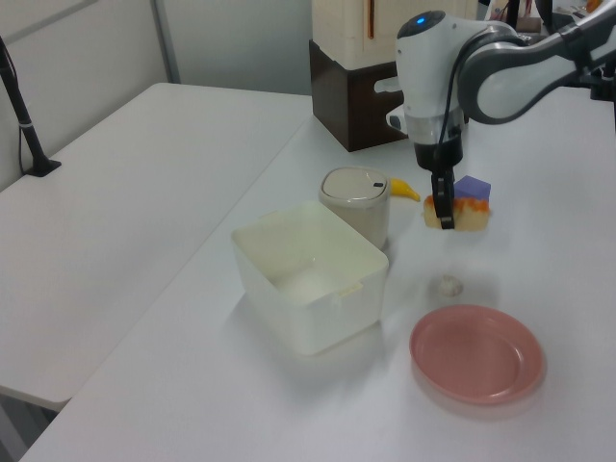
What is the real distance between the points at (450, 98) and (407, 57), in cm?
9.5
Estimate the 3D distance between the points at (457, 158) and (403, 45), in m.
0.209
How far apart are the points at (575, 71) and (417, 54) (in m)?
0.207
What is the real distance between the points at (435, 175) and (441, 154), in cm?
4.1
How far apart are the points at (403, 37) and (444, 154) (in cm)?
19.7
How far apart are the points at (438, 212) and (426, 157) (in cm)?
9.5
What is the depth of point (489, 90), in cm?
75.4
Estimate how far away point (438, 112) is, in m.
0.874
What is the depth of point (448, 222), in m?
1.001
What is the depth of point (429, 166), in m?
0.944
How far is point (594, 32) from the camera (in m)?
0.721
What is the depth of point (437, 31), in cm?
81.0
